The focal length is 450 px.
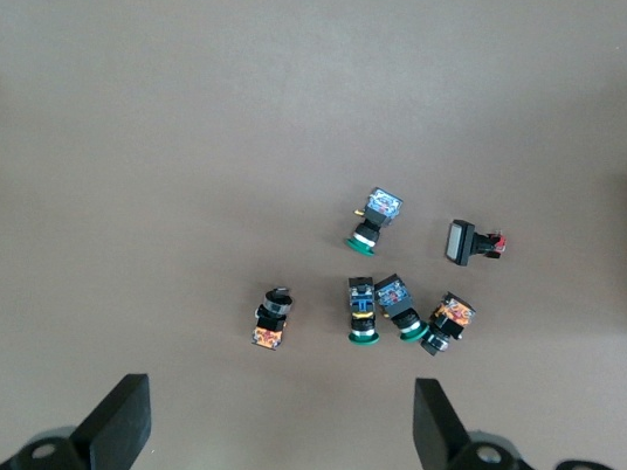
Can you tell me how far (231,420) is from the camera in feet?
2.072

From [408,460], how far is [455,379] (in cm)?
13.6

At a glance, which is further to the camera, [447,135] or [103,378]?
[103,378]

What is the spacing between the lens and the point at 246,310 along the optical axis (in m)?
0.595

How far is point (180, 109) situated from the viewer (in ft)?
1.784

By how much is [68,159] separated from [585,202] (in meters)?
0.640

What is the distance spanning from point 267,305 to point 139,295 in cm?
17.4

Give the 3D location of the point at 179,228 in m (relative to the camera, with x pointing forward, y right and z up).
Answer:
(0.576, -0.170, 0.008)

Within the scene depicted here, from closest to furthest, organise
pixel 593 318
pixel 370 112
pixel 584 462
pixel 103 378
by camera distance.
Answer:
1. pixel 584 462
2. pixel 370 112
3. pixel 593 318
4. pixel 103 378

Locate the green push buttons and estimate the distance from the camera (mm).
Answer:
[363,338], 565 mm

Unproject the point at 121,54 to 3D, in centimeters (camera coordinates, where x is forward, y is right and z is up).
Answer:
(53.3, -23.0, 21.6)

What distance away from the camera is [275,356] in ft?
1.990

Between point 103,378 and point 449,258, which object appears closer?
point 449,258

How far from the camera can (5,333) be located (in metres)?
0.622

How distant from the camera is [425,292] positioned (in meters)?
0.576

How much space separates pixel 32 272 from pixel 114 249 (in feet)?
0.396

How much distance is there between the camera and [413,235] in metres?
0.561

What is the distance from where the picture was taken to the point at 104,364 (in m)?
0.623
